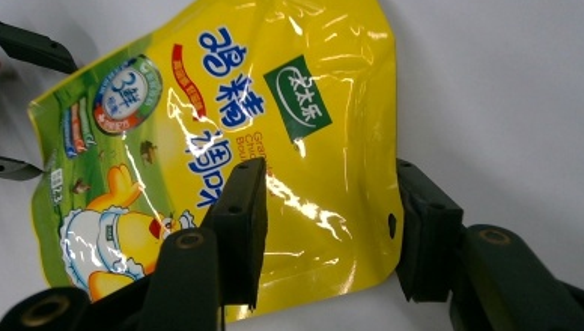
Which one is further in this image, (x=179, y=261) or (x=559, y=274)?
(x=559, y=274)

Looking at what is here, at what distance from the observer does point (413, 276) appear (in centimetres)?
7.8

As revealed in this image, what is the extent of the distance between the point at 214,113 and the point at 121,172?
51 mm

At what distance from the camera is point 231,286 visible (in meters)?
0.08

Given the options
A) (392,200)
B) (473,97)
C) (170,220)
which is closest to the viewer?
(392,200)

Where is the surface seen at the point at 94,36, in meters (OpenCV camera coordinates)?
(-0.127, -0.083, 0.207)

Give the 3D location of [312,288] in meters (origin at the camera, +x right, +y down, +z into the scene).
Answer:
(0.007, 0.044, 0.119)

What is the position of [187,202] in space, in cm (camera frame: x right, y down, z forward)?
(-4.5, 1.6, 14.0)

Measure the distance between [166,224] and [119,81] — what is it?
0.251 ft

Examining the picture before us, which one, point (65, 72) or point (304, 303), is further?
point (65, 72)

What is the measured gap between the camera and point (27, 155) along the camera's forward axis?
8.70 inches

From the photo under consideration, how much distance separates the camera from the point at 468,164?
0.11 meters

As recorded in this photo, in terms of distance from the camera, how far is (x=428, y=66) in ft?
0.40

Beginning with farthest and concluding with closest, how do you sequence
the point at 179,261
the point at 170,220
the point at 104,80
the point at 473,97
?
the point at 104,80, the point at 170,220, the point at 473,97, the point at 179,261

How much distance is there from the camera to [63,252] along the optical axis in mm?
159

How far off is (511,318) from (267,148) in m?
0.10

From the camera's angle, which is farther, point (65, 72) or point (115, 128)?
point (65, 72)

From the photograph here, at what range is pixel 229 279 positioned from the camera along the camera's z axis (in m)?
0.08

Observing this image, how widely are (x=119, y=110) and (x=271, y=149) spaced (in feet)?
0.26

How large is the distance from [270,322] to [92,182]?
105mm

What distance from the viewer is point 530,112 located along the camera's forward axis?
0.350 ft

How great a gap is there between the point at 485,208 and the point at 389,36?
0.221 ft

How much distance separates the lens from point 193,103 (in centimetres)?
15.1
